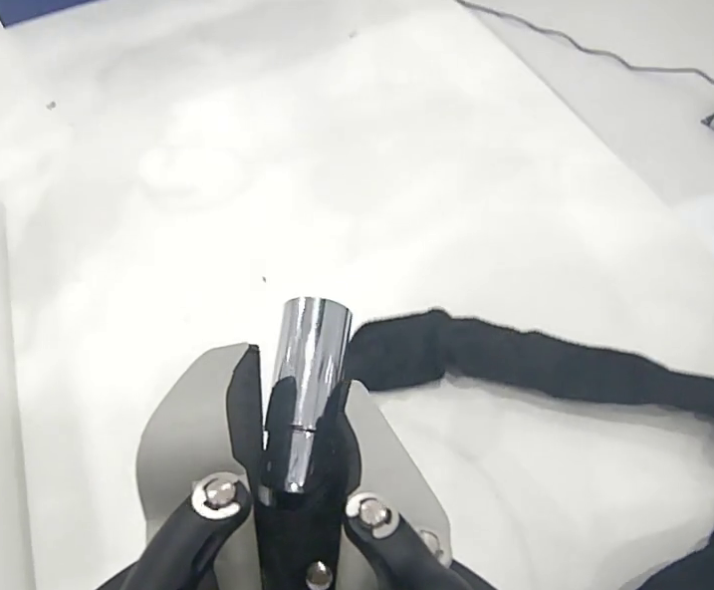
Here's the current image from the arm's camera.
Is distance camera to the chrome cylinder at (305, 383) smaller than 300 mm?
yes
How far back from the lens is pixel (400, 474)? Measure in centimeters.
10 cm or so.
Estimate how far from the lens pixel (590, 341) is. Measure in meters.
That's 0.24 m.
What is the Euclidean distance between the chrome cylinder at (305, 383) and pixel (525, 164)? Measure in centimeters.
roughly 25 cm
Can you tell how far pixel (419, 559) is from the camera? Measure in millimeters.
It's roughly 76 mm from the lens.
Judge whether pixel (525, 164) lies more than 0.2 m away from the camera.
yes
